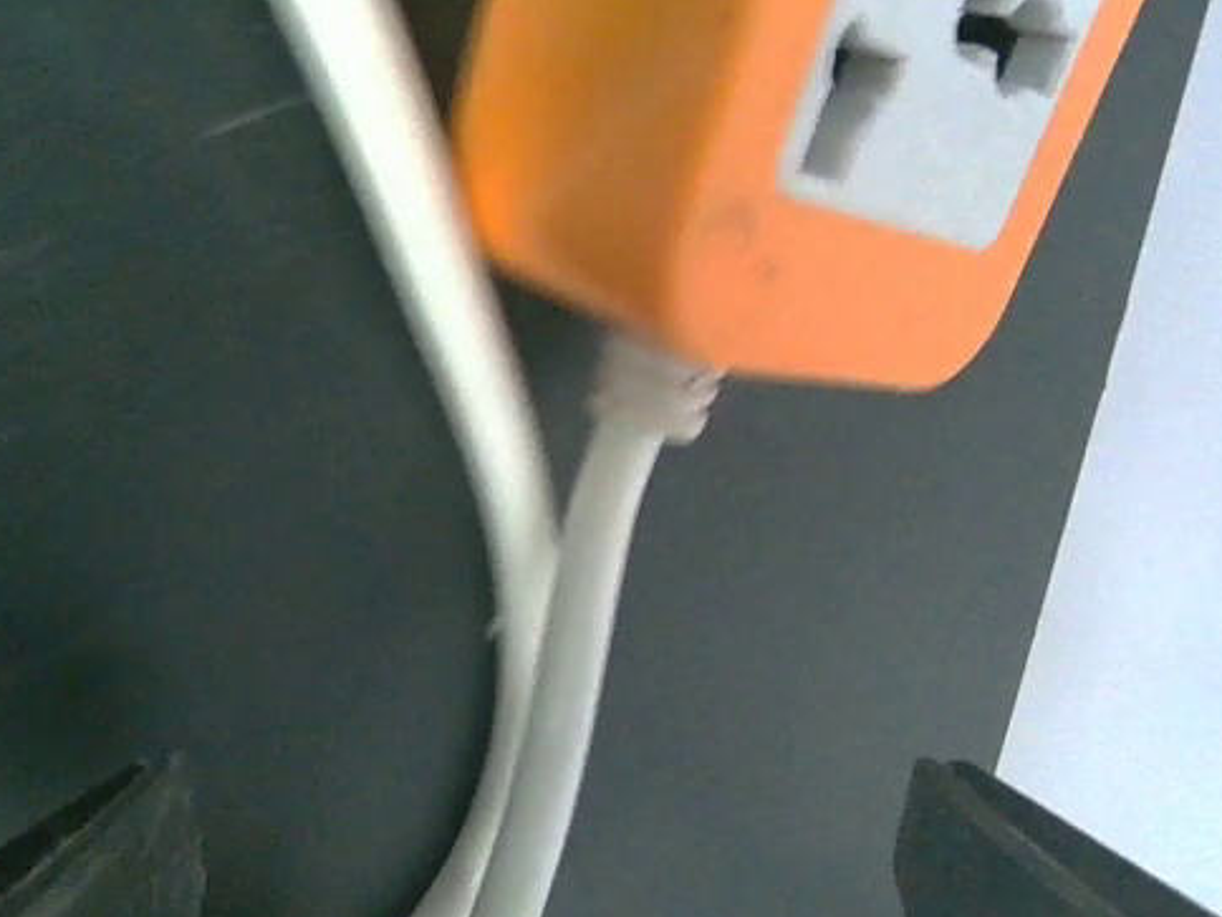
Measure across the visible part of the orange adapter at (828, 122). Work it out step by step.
True size ~ 5.9 cm
Opposite edges: (455, 122), (1086, 122)
Apparent size = 1086 - 455 = 631 px
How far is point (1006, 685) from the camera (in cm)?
25.8
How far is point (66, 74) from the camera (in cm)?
7.2
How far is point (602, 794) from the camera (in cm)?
16.2
